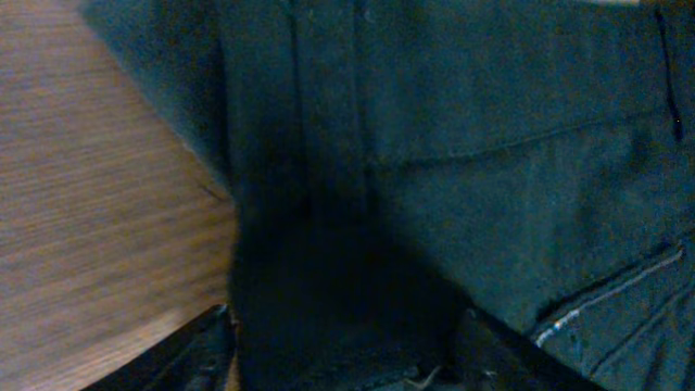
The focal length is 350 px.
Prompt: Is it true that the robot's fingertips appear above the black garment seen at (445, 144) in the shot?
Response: no

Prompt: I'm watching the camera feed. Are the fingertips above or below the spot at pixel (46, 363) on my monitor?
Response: above

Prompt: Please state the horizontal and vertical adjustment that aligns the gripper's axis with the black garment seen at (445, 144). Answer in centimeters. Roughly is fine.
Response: 4 cm to the right, then 3 cm up

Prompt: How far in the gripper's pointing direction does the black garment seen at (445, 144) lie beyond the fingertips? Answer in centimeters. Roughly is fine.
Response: 6 cm

